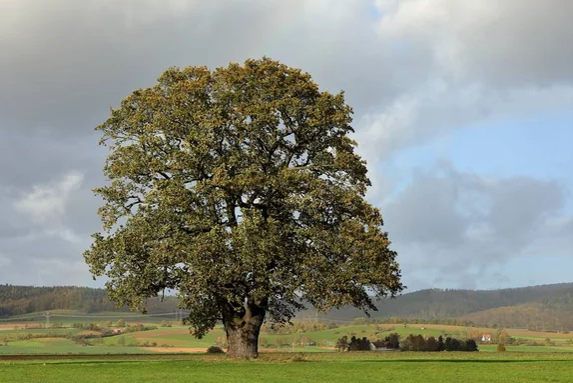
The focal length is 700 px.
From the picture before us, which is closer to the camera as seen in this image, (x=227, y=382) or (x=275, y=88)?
(x=227, y=382)

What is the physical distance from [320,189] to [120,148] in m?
16.3

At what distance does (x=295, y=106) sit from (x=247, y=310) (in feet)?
53.9

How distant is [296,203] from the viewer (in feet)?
166

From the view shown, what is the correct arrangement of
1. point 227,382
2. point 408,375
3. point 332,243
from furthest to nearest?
1. point 332,243
2. point 408,375
3. point 227,382

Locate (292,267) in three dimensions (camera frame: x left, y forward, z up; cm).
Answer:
(-47, 5103, -551)

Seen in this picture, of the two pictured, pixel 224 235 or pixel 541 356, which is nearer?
pixel 224 235

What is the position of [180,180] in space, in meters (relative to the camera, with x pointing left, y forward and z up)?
(7.89, 52.09, 0.82)

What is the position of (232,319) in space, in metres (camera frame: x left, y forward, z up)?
(4.30, 55.56, -10.10)

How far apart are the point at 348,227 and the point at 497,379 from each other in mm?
15845

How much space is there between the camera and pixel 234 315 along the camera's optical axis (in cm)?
5563

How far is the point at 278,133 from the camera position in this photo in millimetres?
54101

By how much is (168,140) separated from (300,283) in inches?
586

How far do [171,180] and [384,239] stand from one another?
16587 mm

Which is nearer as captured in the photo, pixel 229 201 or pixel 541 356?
pixel 229 201

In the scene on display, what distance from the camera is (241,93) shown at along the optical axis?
5382 cm

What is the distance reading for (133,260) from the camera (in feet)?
171

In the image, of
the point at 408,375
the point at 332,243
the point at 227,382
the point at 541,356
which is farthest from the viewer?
the point at 541,356

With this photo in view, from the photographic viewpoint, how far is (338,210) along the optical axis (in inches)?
2129

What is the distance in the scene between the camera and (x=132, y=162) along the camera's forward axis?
53.1 meters

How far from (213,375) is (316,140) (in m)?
22.2

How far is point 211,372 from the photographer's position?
43.8 m

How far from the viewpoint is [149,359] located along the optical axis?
211ft
